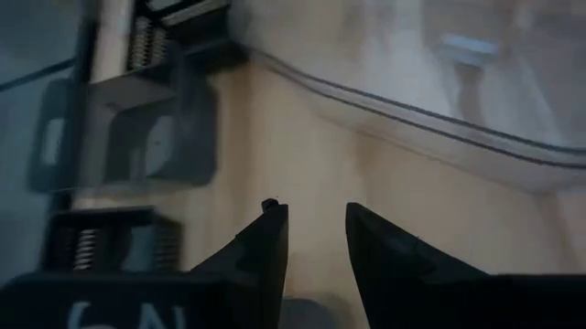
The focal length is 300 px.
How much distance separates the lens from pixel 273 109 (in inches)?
12.47

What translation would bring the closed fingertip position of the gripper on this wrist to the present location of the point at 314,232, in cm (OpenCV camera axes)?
(0.7, 4.0, 15.8)

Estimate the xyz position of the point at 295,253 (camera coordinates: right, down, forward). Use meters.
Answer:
(0.000, 0.078, 0.268)

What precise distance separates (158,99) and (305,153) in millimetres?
222

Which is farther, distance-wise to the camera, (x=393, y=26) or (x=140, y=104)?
(x=140, y=104)

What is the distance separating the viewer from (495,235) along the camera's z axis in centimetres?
22.1

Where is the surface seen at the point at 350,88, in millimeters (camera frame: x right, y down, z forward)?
(55, -79, 293)

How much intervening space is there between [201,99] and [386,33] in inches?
7.92

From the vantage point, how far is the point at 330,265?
256 mm

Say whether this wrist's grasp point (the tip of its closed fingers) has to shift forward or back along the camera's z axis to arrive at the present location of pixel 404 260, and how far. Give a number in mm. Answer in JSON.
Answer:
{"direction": "back", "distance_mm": 45}

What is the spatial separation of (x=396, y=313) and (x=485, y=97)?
246mm

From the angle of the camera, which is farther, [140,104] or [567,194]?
[140,104]

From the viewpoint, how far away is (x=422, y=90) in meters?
0.269

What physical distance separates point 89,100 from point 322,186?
323 mm

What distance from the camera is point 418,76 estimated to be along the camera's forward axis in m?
0.273

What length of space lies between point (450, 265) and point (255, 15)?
0.377 meters

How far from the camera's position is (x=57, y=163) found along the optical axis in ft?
1.129

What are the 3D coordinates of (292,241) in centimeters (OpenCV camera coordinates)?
(-0.2, 6.8, 27.2)

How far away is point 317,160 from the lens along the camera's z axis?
0.285m

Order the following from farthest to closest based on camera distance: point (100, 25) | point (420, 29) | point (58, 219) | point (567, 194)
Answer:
1. point (100, 25)
2. point (58, 219)
3. point (420, 29)
4. point (567, 194)

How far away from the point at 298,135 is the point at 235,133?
2.85 inches

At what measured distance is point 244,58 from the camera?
1.151 ft

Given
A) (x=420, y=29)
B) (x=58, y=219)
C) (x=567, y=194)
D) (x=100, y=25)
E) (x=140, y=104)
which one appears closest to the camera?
(x=567, y=194)

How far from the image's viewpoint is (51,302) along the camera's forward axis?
0.034m

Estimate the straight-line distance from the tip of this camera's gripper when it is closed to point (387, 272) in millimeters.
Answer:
40

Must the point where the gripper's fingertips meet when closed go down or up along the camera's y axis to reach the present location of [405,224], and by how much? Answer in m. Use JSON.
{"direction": "down", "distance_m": 0.028}

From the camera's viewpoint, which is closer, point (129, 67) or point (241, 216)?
point (241, 216)
